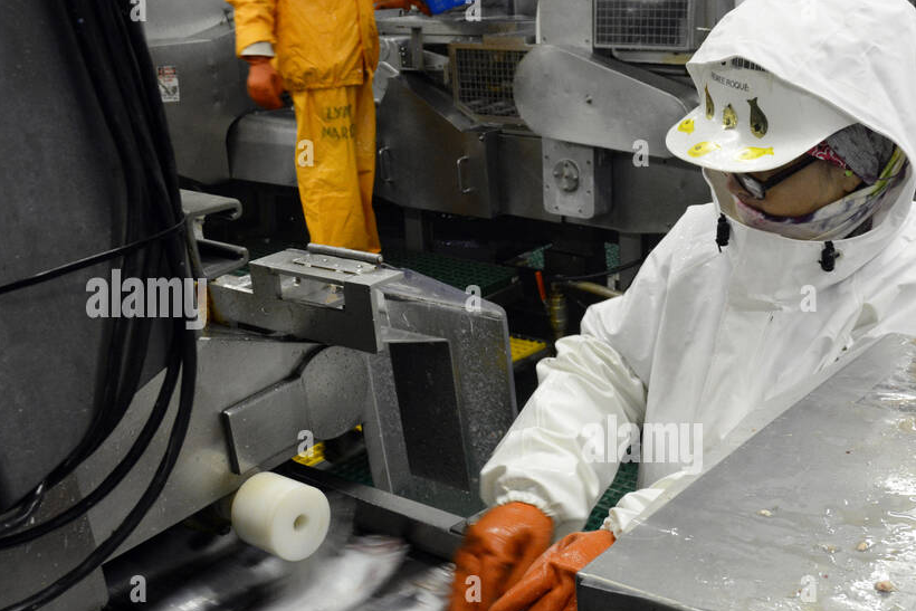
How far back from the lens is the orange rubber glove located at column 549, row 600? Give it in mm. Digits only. 1840
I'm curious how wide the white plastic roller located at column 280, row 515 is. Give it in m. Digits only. 0.140
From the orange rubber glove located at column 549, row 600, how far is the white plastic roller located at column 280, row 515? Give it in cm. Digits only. 41.3
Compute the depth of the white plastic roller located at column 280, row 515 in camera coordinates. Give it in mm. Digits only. 1935
